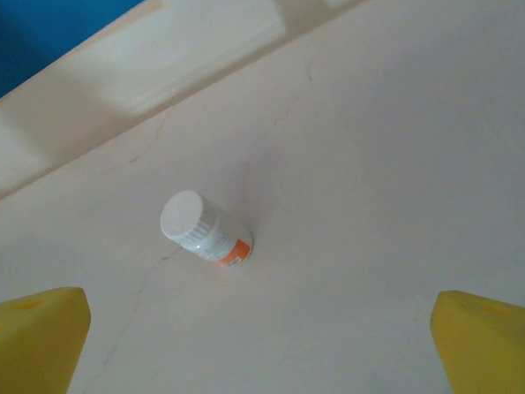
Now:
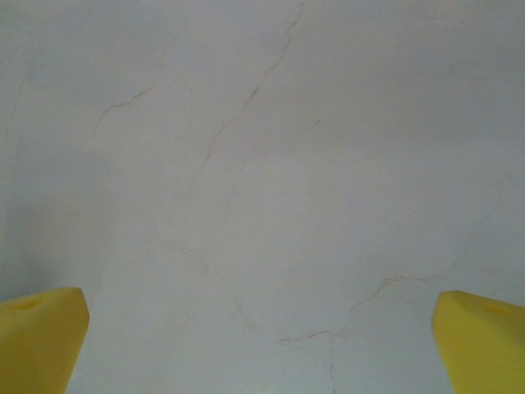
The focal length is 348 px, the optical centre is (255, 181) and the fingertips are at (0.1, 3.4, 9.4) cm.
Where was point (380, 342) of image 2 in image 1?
out of view
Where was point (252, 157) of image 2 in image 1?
out of view
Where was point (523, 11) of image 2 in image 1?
[267, 279]
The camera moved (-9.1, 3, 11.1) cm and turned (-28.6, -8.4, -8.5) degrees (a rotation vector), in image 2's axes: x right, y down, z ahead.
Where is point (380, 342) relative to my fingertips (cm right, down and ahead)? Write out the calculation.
Match in image 1: out of view, so can't triangulate
Depth by eye ≈ 19.9 cm
Right of the camera ≈ 7.3 cm
Down from the camera ≈ 9.3 cm
Offset = (right, down, depth) − fingertips = (7.3, 9.3, 19.9) − (0.1, 3.4, 9.4) = (7.2, 5.9, 10.5) cm
If I closed now, would that point be between the fingertips? no
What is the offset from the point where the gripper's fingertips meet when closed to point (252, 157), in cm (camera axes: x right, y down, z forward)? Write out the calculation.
Match in image 1: out of view, so can't triangulate
Depth by eye ≈ 26.4 cm
Right of the camera = (x − centre x) × depth / focal length = (252 − 255) × 26.4 / 348 = -0.2 cm
Down from the camera = (y − centre y) × depth / focal length = (157 − 181) × 26.4 / 348 = -1.8 cm
Offset = (right, down, depth) − fingertips = (-0.2, -1.8, 26.4) − (0.1, 3.4, 9.4) = (-0.3, -5.2, 17.0) cm
If I closed now, would that point be between the fingertips? no
